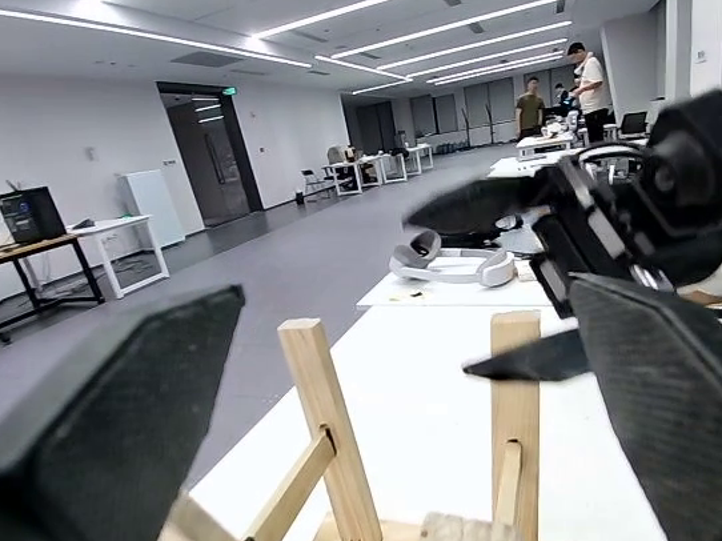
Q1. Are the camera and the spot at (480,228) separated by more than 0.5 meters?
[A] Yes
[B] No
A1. [B]

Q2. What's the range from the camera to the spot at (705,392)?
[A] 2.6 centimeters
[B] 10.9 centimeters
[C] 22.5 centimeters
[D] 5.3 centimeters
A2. [D]

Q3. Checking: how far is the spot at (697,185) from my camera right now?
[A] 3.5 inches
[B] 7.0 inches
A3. [B]

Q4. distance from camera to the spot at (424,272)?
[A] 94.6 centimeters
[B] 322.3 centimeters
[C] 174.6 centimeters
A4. [A]

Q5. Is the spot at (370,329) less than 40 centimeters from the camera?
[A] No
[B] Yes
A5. [A]

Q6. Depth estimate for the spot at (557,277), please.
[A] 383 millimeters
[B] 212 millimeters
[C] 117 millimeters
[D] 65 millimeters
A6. [B]

